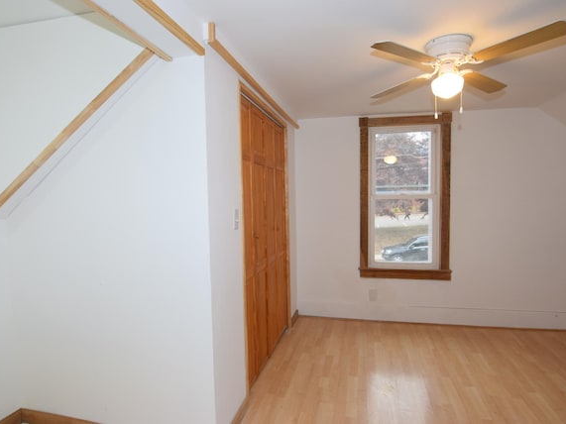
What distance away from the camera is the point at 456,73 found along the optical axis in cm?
183

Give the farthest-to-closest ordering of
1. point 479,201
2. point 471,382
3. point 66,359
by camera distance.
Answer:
point 479,201 > point 471,382 > point 66,359

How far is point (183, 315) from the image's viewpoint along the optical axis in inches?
72.8

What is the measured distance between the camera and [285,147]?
11.4ft

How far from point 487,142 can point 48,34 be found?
394cm

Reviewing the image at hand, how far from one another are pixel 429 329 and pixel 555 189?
2.00 meters

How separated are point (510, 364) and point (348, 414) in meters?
1.64

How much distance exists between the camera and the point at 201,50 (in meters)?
1.69

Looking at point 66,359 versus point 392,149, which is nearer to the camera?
point 66,359

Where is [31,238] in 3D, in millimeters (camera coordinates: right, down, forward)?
(-1620, 169, 2144)

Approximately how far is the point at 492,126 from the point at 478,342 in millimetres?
2276

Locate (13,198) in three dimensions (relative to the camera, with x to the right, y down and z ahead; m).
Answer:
(-1.66, -0.08, 2.06)

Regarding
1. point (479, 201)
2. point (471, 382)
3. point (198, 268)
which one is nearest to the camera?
point (198, 268)

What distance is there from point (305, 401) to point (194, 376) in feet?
3.05

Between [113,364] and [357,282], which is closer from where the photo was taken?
[113,364]

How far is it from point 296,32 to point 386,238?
2662 mm

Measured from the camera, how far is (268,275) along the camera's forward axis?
9.60ft

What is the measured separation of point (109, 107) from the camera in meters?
1.88

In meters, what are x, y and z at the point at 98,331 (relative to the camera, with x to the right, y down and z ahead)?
(-1.14, 0.74, 2.05)

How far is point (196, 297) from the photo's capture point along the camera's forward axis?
182 cm

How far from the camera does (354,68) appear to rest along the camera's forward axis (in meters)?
2.36

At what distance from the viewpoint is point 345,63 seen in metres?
2.28
